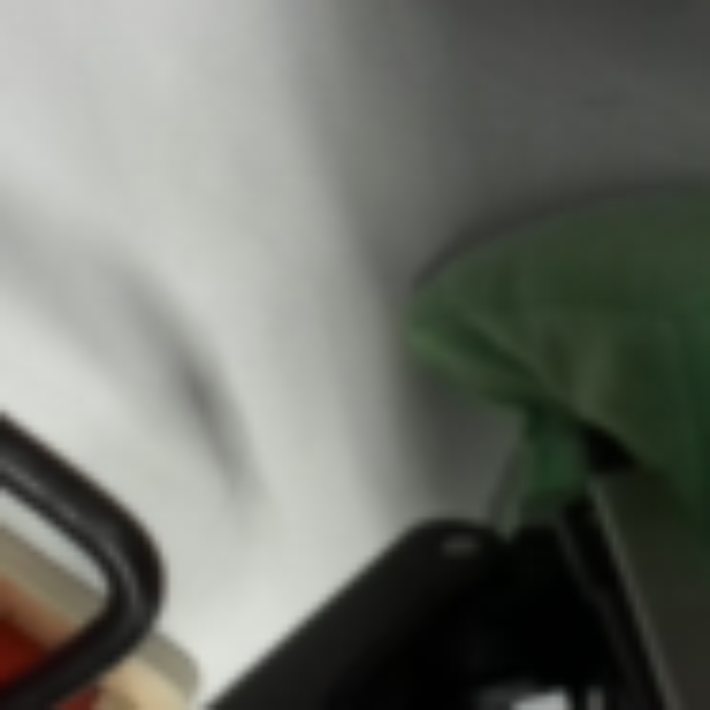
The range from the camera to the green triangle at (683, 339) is 11.5cm.
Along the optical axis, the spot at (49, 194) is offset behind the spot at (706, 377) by 5.3cm.
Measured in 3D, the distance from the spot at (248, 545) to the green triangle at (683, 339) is 10.3cm.
